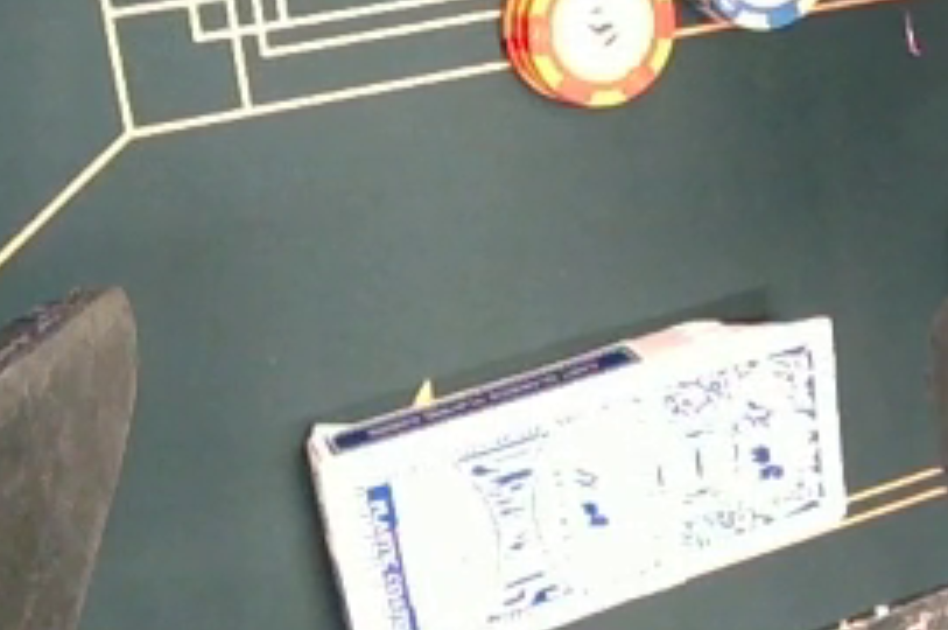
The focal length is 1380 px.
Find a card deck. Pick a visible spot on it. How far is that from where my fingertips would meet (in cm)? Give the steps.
Where the fingertips would meet: at (527, 329), depth ≈ 14.9 cm
Card deck: at (582, 488), depth ≈ 35.7 cm
Ahead = object depth − fingertip depth = 35.7 − 14.9 = 20.8 cm
Right of the fingertips ≈ 1.2 cm
Down from the fingertips ≈ 6.7 cm
Distance = √(ahead² + right² + down²) = √(20.8² + 1.2² + 6.7²) = 21.9 cm
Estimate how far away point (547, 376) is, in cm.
35.9
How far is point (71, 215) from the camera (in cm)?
31.3
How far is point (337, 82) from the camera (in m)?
0.330
